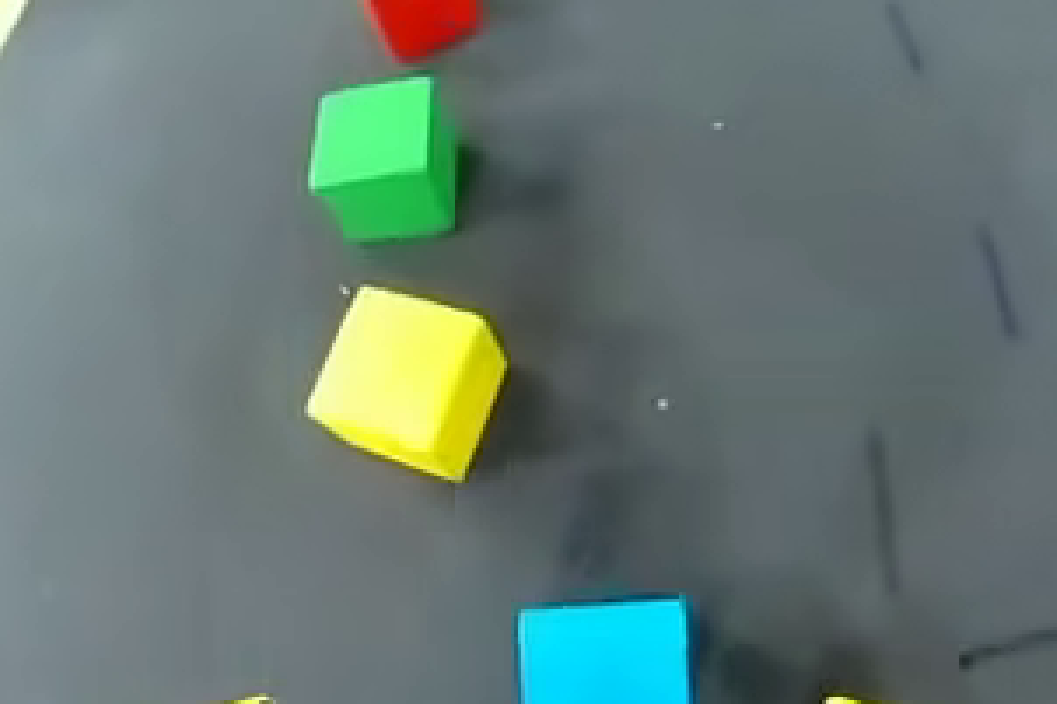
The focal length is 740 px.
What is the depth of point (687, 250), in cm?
17.7
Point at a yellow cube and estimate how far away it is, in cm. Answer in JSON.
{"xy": [418, 369], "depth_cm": 14.3}
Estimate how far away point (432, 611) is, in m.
0.16
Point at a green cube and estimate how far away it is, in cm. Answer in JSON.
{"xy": [386, 152], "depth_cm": 15.7}
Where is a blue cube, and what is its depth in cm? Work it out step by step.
Location: (603, 667)
Opposite edges: (524, 691), (688, 683)
Size in pixels = √((688 - 524)² + (691 - 683)²) = 164 px
True size ≈ 2.9 cm
Distance = focal length · true size / size in pixels = 740 · 2.9 / 164 = 13.1 cm
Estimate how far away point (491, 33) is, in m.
0.20
